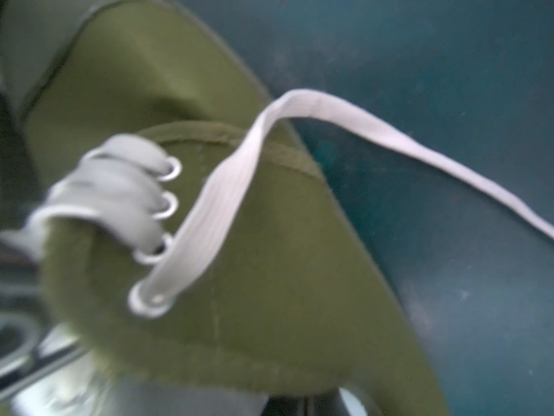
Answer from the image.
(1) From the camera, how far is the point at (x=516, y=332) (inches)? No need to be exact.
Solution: The estimated depth of the point at (x=516, y=332) from the camera is 4in.
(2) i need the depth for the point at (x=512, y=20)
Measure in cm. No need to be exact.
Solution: Relative to the camera, the point at (x=512, y=20) sits at a depth of 10cm.
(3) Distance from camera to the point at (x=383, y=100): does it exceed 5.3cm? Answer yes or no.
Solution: yes
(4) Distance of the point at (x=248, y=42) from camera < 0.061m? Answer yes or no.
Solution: no
